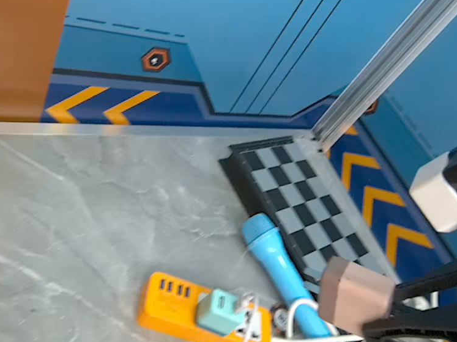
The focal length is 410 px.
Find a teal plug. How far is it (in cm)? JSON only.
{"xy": [218, 316], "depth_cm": 42.9}
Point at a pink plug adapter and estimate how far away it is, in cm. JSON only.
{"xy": [353, 287], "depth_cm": 28.0}
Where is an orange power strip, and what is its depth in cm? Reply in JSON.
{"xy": [174, 295], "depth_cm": 46.6}
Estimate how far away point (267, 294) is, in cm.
56.6
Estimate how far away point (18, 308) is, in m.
0.41
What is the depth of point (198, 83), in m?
0.66
